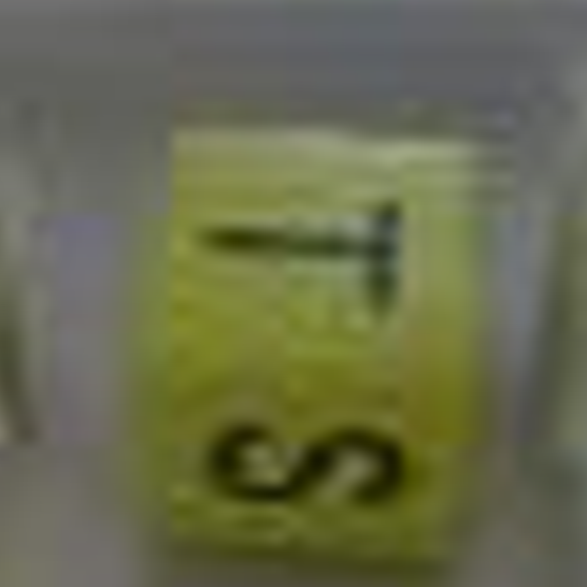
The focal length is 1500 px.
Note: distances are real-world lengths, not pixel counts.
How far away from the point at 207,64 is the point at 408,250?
0.238 feet

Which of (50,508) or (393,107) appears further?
(393,107)

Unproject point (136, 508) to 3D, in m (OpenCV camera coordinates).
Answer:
(-0.019, 0.025, 0.177)

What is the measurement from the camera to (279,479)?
17.3 centimetres

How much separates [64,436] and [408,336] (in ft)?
0.160

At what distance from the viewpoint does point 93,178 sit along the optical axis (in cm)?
21.1

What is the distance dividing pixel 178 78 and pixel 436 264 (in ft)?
0.243

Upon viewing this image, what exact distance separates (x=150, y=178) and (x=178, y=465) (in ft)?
0.174

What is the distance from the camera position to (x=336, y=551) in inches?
6.73

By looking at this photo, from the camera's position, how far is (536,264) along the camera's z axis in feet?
0.651

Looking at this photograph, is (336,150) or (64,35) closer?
(336,150)

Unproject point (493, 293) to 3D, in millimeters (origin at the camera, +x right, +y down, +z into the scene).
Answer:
(26, 0, 196)

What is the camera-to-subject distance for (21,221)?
8.11 inches

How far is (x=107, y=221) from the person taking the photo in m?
0.206

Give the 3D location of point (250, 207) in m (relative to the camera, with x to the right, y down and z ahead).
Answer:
(-0.005, -0.010, 0.169)

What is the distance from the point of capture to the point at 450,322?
0.160 meters

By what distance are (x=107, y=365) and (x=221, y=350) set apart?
0.036 metres

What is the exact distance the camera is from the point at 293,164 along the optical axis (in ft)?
0.567

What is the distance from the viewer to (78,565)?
172 millimetres

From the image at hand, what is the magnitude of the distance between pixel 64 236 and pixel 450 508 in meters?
0.066

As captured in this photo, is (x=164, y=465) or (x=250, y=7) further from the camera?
(x=250, y=7)
